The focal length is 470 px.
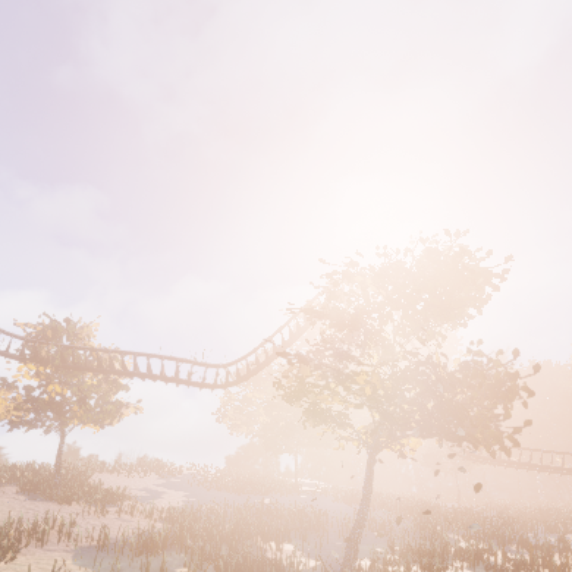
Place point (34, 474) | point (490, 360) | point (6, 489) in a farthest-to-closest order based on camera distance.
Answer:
point (34, 474) > point (6, 489) > point (490, 360)

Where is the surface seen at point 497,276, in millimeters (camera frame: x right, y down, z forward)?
(10884, -360, 22692)

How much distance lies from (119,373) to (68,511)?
8.64 meters

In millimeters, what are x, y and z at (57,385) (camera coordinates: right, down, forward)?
(-14351, 6688, 32086)

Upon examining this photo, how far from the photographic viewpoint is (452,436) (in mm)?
20019

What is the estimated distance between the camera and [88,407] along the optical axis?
32579 millimetres

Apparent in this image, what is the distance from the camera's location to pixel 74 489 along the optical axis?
31763 millimetres

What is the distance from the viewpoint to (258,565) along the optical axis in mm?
19127

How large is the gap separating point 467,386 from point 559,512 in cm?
3439

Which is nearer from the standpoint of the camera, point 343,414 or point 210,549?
point 210,549

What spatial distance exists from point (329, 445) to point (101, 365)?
28385mm

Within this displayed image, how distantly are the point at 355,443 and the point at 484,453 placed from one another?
106 feet

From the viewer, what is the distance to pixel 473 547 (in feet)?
78.1

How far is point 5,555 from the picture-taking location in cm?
2046

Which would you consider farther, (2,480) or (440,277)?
(2,480)

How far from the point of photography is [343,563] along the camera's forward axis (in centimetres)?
1857

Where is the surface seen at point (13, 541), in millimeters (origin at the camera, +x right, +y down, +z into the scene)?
(-11788, 11496, 21634)

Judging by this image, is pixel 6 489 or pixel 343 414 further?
pixel 6 489

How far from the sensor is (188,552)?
74.0 ft

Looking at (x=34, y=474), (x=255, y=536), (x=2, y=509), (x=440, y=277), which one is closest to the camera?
(x=440, y=277)

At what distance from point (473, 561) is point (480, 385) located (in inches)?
452

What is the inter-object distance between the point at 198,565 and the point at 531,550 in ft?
55.0

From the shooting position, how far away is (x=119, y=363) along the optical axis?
36388 mm
